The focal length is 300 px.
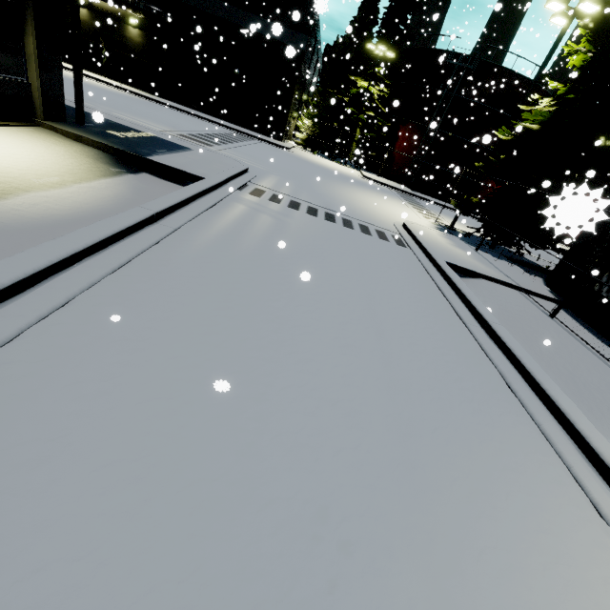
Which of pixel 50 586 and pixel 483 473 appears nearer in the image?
pixel 50 586

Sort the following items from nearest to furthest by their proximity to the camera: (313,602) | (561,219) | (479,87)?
(561,219)
(313,602)
(479,87)

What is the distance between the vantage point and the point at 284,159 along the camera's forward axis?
21594mm

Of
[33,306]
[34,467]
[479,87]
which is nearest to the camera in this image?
[34,467]

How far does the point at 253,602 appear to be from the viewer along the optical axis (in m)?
1.94

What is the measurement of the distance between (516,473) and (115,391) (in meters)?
4.46

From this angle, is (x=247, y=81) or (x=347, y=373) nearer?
(x=347, y=373)

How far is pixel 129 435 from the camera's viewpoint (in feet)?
8.39

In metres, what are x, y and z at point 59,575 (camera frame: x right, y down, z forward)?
(-1.43, 1.57, 1.78)

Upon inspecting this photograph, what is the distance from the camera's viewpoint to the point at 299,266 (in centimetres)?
666

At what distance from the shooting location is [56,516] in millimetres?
1996

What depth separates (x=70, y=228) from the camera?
17.7 feet

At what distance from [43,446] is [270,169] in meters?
16.3

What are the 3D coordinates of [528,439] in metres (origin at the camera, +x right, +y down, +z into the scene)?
(3.05, 1.84, 4.16)

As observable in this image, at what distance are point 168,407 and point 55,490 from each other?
3.07ft

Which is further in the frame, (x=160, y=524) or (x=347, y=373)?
(x=347, y=373)

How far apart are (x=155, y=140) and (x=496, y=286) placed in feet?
44.3

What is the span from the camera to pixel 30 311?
322cm

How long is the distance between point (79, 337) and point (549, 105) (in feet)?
63.1

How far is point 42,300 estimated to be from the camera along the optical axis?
3.39m

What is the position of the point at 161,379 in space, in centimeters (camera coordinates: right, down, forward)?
(-147, 76, 312)

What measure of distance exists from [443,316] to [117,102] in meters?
23.4

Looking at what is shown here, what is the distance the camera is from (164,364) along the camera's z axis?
10.8 ft
